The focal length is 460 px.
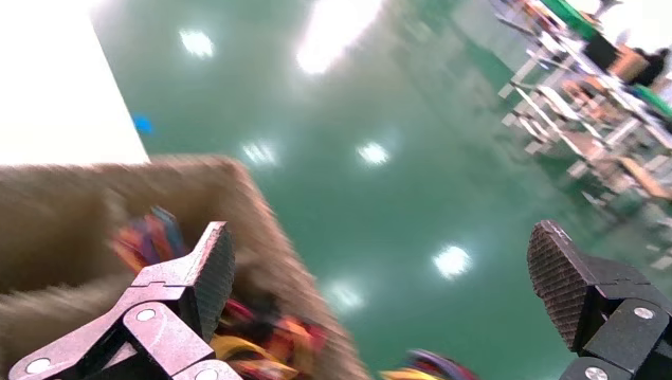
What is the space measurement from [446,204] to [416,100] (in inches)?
38.85

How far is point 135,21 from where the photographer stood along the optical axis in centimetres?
211.5

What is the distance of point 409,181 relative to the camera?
2502mm

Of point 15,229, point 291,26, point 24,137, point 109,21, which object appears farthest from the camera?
point 291,26

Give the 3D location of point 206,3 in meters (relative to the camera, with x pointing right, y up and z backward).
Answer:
(-0.694, 1.004, -2.549)

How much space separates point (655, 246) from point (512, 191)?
1.883 meters

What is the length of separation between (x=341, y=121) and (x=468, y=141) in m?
1.199

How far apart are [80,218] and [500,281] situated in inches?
91.25

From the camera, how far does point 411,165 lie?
2.641 meters

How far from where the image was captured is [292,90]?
8.031ft

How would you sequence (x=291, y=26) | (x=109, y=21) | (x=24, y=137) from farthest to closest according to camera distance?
1. (x=291, y=26)
2. (x=109, y=21)
3. (x=24, y=137)

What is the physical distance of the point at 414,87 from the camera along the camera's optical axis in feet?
11.069

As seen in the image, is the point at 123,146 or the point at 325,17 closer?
the point at 123,146

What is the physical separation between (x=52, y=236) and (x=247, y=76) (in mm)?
2056

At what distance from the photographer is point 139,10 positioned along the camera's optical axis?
218.6cm

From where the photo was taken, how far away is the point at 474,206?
2.733 m

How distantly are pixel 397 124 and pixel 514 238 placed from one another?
99.2cm

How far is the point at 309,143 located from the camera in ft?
7.352

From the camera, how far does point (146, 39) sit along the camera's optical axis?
81.69 inches

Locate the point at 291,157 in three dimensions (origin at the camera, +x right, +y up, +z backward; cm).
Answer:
(-19.8, 14.6, -210.2)

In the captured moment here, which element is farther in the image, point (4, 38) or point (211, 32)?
point (211, 32)

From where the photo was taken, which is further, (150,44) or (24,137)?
(150,44)

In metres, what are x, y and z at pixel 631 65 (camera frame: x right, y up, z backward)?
(3.496, 1.478, -5.390)
